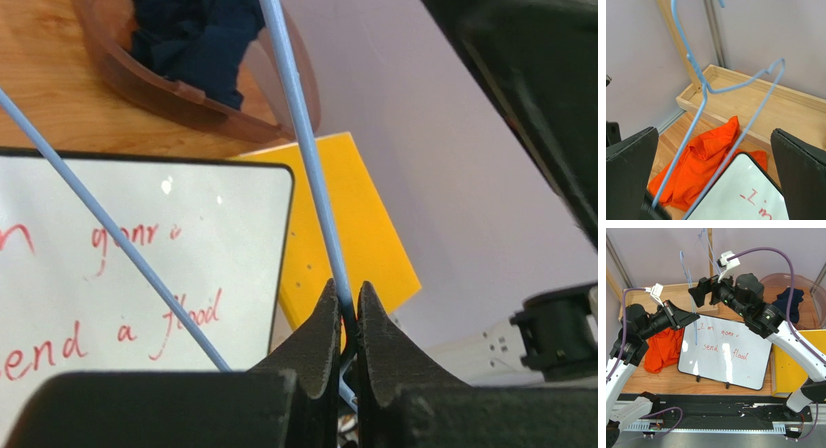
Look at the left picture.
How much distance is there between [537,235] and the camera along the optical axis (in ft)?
2.467

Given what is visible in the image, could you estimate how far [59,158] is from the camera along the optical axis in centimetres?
31.6

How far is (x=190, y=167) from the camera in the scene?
1.327 feet

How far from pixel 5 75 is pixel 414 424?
62.7cm

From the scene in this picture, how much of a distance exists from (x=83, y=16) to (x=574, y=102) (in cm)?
57.7

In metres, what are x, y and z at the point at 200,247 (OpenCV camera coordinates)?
(-0.092, 0.022, 0.438)

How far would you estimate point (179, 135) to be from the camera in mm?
693

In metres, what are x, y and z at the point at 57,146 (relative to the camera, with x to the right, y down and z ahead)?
(-0.274, -0.088, 0.545)

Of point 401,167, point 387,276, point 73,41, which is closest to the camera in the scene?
point 73,41

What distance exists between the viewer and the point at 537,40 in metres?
0.079

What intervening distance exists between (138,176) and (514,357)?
0.424 metres

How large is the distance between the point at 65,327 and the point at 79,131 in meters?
0.308

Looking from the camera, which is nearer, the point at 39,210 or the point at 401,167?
the point at 39,210

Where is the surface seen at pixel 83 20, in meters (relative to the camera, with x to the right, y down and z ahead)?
(-0.246, -0.234, 0.544)

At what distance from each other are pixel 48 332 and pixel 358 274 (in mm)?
458

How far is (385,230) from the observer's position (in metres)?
0.776

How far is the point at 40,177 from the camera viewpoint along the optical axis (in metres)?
0.310

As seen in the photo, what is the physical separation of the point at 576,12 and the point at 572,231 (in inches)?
30.54

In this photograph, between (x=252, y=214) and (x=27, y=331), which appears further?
(x=252, y=214)

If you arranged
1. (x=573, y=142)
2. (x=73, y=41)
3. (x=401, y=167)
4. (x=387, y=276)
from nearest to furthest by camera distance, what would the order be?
1. (x=573, y=142)
2. (x=73, y=41)
3. (x=387, y=276)
4. (x=401, y=167)

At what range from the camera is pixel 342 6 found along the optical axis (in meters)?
0.817

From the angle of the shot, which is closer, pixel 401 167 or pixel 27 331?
pixel 27 331

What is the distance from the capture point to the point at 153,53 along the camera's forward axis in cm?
57.2
